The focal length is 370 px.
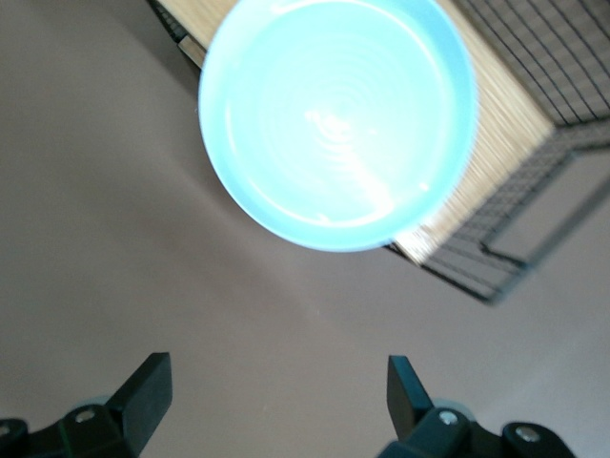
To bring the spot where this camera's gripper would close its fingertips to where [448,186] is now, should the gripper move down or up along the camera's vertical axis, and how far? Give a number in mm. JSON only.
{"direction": "up", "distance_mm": 91}

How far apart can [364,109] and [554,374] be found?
1.517 ft

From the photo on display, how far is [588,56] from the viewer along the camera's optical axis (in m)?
0.438

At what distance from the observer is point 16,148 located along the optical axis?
392 mm

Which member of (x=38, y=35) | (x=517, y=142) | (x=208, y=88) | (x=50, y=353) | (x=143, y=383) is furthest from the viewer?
(x=50, y=353)

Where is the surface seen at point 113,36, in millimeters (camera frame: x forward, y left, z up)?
(389, 206, 206)

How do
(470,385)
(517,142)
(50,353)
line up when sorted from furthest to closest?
(470,385), (50,353), (517,142)

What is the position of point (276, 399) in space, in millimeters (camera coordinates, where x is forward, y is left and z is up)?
(457, 38, -210)

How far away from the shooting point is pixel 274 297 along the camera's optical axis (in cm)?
44.0

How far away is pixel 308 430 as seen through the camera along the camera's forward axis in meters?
0.466

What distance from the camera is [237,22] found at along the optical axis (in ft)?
0.762

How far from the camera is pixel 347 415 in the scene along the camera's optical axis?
0.469 m

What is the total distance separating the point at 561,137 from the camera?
0.896 ft

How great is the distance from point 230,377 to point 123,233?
212 millimetres

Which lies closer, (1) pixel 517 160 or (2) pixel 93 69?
(1) pixel 517 160

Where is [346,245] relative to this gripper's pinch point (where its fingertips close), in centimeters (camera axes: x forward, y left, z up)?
(8.9, -3.8, 4.9)

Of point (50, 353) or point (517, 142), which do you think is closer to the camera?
point (517, 142)

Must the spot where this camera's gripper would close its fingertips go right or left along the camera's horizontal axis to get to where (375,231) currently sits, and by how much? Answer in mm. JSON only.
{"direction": "right", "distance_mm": 58}

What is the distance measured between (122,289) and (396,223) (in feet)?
1.072

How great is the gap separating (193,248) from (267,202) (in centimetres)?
19.9

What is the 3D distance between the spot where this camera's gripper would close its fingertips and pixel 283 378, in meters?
0.316

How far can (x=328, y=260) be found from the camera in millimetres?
441

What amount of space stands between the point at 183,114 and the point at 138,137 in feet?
0.182

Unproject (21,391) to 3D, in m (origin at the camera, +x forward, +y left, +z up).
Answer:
(0.424, 0.332, -0.187)

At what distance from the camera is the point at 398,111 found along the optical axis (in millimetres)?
265

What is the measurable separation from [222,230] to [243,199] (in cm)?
18.0

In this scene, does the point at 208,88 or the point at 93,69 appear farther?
the point at 93,69
